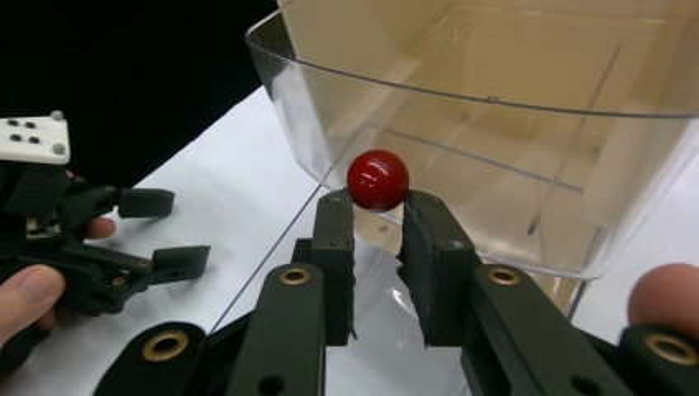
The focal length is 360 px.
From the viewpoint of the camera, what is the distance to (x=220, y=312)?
0.786 ft

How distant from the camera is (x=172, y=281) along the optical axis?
0.241m

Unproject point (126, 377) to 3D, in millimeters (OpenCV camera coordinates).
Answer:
(-32, 26, 51)

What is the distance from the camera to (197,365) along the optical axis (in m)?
0.054

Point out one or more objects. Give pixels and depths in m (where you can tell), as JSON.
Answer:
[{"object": "clear plastic tub", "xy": [497, 124]}, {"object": "small red ball knob", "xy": [376, 180], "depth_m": 0.107}]

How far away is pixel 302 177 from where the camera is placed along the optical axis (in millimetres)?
309

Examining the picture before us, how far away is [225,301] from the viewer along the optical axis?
9.64 inches

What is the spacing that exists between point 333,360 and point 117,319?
0.163 metres

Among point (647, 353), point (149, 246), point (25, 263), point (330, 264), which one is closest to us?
point (647, 353)

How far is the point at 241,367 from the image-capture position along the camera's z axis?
49 millimetres

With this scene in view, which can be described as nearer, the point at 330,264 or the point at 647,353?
the point at 647,353

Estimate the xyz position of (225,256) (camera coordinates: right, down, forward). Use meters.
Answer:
(-0.093, 0.044, 0.270)

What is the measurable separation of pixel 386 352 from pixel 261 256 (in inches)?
4.50

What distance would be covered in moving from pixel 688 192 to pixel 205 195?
0.357 m

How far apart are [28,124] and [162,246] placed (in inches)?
4.96

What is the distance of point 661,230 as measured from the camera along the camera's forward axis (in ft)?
0.701

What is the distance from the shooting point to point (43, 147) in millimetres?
184

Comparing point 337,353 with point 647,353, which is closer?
point 647,353
